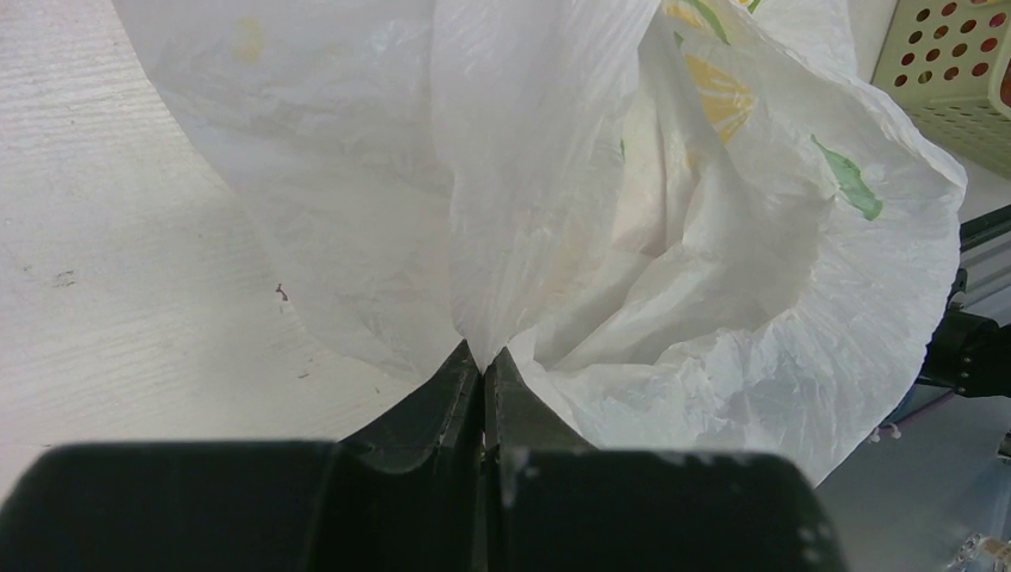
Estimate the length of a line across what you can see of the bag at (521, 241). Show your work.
Real size ≈ 31.9 cm
Endpoints: (264, 241), (957, 241)
Size in the image = 957 - 264 = 693 px
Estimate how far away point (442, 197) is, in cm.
24.0
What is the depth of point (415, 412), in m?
0.090
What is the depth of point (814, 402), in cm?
26.3
